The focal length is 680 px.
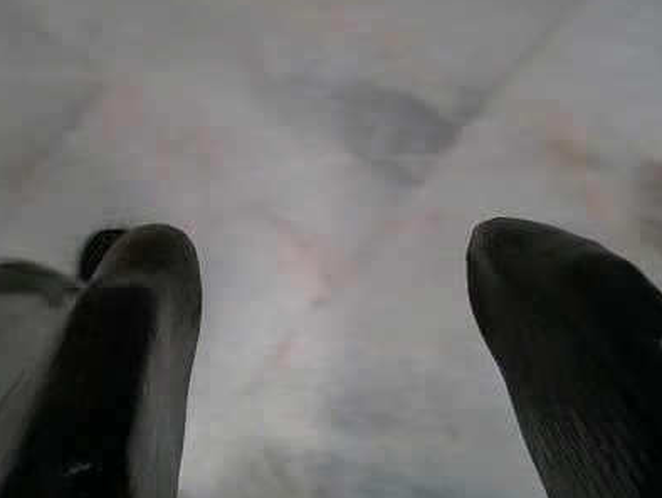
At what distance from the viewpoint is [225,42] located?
60.7cm

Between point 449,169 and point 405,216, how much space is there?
0.06m

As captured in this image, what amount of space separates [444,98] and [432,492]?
374mm

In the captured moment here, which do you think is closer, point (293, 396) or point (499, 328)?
point (499, 328)

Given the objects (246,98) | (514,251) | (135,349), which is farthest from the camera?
(246,98)

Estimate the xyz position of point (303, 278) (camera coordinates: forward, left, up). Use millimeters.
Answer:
(637, 27, -27)

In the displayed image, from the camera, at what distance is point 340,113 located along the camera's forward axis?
629 mm

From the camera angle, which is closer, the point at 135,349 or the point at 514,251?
the point at 135,349

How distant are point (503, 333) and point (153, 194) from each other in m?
0.55

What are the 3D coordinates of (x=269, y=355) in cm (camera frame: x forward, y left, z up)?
(63.8, 5.9, -9.9)

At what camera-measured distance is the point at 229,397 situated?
0.64 m

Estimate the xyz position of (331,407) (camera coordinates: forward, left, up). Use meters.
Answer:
(0.651, 0.001, -0.148)

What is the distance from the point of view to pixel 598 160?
2.244 ft

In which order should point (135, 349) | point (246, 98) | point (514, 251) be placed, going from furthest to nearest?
point (246, 98)
point (514, 251)
point (135, 349)

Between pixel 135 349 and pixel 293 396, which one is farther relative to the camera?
pixel 293 396

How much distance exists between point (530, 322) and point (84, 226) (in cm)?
57.4

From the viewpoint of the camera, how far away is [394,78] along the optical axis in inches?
25.04

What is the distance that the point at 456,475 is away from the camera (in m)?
0.68

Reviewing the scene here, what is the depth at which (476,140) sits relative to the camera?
65.7 cm

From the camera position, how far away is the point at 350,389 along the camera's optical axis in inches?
25.70

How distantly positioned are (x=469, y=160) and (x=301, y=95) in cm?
17.3

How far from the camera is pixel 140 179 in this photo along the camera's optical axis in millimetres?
605
